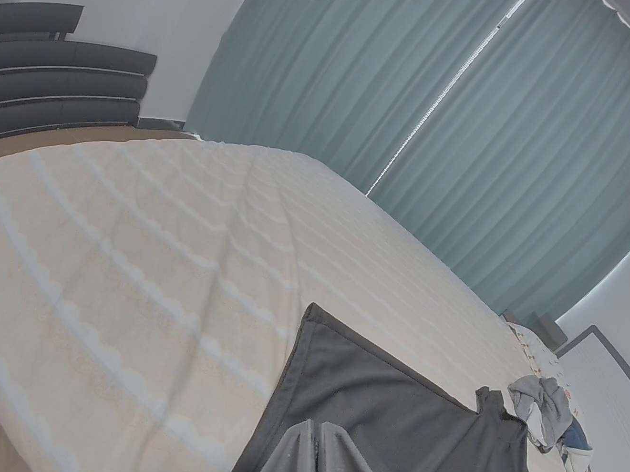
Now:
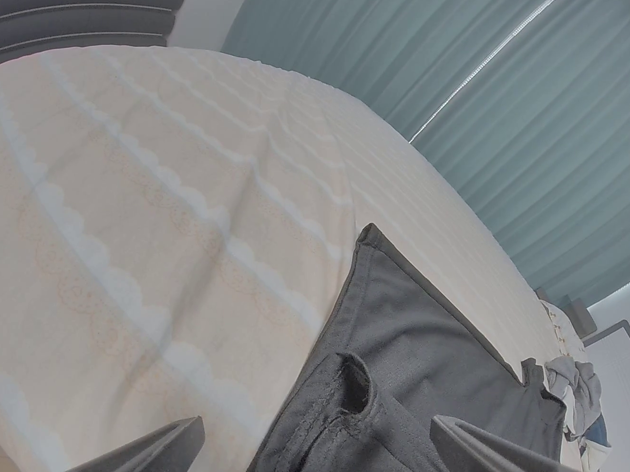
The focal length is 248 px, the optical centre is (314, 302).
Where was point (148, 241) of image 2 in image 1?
[146, 346]
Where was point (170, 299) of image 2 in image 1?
[165, 386]
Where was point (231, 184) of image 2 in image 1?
[200, 289]
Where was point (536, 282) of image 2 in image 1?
[504, 303]
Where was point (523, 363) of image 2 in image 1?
[478, 391]
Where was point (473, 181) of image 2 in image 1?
[429, 221]
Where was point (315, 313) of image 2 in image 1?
[267, 384]
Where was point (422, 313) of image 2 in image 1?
[360, 370]
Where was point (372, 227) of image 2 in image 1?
[313, 305]
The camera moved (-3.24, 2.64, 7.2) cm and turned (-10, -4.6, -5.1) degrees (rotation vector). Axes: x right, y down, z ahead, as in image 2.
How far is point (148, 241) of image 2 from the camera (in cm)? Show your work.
Same point in image 1: (146, 346)
Lens distortion: too large to triangulate
Depth ≈ 12.4 cm
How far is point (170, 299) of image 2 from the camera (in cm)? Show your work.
Same point in image 1: (165, 386)
Lens distortion: too large to triangulate
Depth ≈ 11.8 cm
